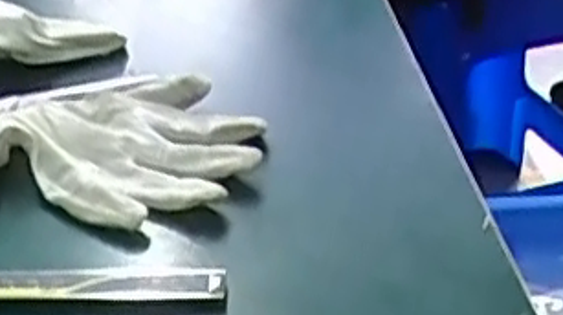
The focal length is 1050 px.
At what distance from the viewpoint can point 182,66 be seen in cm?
71.6

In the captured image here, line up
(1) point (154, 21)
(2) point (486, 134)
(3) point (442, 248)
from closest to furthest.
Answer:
(3) point (442, 248)
(1) point (154, 21)
(2) point (486, 134)

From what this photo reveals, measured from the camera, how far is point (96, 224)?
17.35 inches

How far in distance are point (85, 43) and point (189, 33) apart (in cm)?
13.6

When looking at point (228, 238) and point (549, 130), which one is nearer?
point (228, 238)

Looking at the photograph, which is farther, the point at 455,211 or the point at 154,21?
the point at 154,21

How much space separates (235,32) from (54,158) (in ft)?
0.721

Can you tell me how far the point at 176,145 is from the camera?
18.52 inches

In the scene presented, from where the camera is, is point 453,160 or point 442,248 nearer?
point 442,248

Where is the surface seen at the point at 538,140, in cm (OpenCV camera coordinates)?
(37.3, -2.5, 157.4)

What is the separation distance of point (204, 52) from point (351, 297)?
30.9cm

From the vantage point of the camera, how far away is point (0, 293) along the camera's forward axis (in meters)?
0.399

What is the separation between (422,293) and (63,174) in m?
0.163

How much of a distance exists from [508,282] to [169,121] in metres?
0.174

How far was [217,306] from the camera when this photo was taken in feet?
1.301

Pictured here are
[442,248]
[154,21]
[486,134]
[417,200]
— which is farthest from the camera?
[486,134]

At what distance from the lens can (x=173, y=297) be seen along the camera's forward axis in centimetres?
39.8

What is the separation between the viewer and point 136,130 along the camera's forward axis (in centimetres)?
47.8

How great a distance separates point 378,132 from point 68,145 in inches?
7.14

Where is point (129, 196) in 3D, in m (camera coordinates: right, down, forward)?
(-0.065, 0.017, 0.446)

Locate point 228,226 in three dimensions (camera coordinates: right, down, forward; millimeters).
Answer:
(-23, 29, 447)

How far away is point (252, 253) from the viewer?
0.438 m

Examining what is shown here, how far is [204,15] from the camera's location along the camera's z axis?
26.06 inches
